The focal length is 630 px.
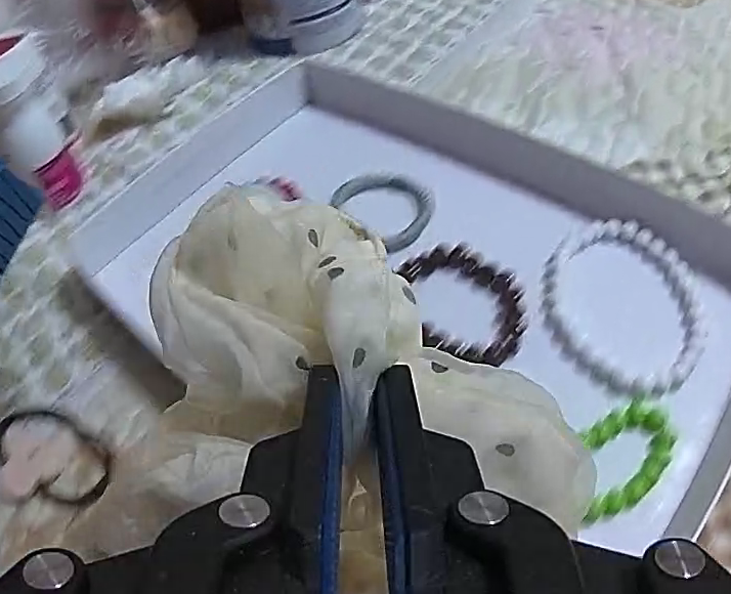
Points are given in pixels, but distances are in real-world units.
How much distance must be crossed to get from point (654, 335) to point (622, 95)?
0.660ft

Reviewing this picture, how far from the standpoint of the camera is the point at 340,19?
47.6 cm

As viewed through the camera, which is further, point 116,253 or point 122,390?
point 116,253

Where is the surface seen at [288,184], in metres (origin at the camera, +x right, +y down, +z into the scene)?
(-0.047, -0.069, 0.382)

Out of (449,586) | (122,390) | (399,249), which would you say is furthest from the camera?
(399,249)

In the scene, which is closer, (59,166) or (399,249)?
(399,249)

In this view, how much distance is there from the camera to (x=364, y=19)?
50.6 centimetres

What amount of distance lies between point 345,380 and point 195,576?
0.188 feet

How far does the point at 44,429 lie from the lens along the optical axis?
300mm

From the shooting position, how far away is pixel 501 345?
0.29m

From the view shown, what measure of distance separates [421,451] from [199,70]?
45.5 centimetres

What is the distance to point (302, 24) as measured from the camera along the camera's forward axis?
1.519 feet

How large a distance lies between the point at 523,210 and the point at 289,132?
17.2 centimetres

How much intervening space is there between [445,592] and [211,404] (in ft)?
0.23

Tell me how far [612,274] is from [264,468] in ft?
0.86

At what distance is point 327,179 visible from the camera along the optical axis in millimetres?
382

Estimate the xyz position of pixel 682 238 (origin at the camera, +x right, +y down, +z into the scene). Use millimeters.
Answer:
(168, -27, 303)

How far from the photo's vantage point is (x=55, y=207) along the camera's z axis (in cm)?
39.6

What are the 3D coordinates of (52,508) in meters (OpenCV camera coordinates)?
(-0.151, 0.108, 0.271)

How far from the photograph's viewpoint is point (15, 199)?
8.37 inches

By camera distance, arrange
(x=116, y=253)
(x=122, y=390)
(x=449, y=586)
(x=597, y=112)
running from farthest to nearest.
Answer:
(x=597, y=112), (x=116, y=253), (x=122, y=390), (x=449, y=586)

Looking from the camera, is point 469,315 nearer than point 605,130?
Yes

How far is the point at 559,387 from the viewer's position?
0.907 feet
